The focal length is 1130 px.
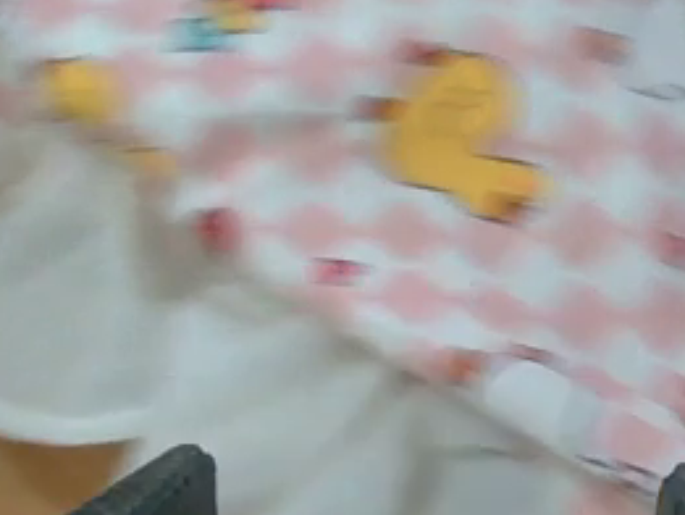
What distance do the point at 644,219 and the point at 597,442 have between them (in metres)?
0.070

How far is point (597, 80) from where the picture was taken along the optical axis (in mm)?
300

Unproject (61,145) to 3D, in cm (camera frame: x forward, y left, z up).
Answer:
(31.1, 7.2, 2.9)

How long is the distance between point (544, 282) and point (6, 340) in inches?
5.76

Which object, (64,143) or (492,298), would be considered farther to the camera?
(64,143)

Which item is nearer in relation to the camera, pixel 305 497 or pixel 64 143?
pixel 305 497

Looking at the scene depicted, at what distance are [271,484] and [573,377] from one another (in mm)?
82

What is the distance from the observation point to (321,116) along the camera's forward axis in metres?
0.290

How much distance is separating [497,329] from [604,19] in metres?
0.093

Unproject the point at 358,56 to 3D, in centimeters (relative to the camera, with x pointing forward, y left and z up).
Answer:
(28.8, -0.5, 5.0)

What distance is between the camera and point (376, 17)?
28.9 centimetres

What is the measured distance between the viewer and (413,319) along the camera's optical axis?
0.272 metres

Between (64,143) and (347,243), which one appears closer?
(347,243)

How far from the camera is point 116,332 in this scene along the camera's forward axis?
0.311m

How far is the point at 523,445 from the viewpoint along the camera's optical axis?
11.37 inches

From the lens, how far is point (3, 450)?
43.1cm

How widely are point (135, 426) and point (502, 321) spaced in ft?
0.333

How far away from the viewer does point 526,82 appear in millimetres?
294

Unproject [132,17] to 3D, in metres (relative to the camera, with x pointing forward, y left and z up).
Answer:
(0.305, 0.053, 0.061)

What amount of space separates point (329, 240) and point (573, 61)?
0.081m

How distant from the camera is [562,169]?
29.6 cm
